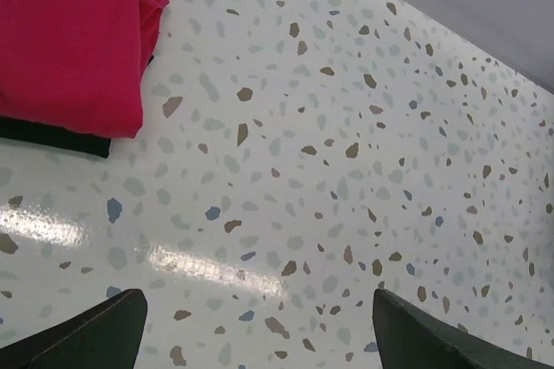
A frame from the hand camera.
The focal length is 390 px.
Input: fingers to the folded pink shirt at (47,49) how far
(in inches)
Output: 10.2 inches
